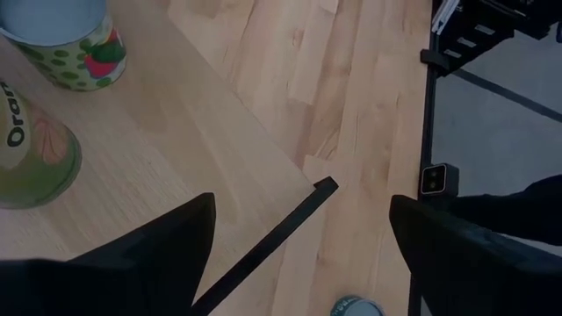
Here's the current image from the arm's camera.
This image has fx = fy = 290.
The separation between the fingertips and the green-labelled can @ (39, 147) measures 15.0 cm.
